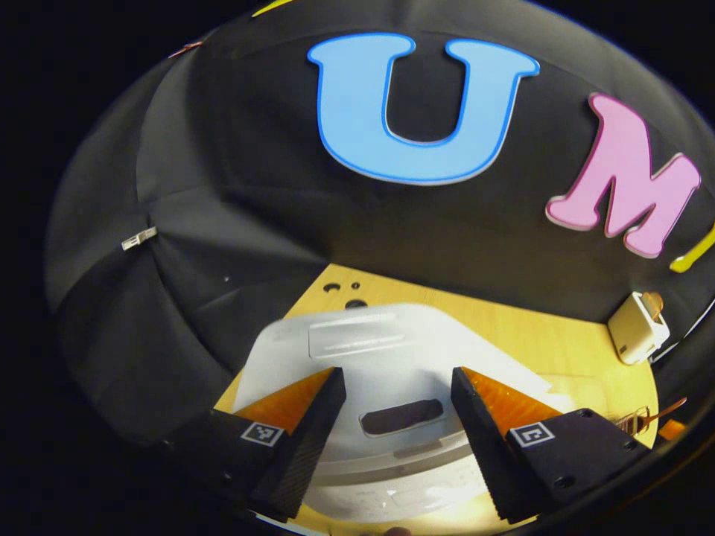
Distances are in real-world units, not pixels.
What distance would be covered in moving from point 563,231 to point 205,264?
0.864m

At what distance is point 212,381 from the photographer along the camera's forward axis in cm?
64.4

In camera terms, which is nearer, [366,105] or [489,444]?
[489,444]

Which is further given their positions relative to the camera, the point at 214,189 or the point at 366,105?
the point at 214,189

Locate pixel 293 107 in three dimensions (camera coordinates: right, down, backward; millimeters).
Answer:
(-131, -319, -322)

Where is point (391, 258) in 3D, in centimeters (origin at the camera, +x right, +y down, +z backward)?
(8.0, -2.5, -56.1)

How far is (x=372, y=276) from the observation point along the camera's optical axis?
2.231 ft

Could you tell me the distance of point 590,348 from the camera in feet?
1.300

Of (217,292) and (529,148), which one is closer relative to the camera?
(529,148)

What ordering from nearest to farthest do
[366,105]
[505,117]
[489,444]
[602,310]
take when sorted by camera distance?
[489,444]
[505,117]
[366,105]
[602,310]

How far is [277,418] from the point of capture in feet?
0.292

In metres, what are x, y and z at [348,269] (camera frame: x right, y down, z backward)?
(-0.028, 0.006, -0.701)

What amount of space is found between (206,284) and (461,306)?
0.730 m

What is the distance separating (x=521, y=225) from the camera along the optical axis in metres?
0.355

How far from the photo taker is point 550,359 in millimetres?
404

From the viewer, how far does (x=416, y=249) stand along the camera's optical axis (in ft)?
1.653

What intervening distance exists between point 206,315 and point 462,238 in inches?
29.24

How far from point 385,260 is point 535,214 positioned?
0.359 meters

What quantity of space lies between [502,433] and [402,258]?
49.9cm

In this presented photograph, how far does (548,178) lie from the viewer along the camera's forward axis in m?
0.266

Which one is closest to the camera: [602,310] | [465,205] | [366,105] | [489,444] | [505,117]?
[489,444]

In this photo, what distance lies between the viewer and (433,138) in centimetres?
30.2

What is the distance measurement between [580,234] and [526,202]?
0.487ft
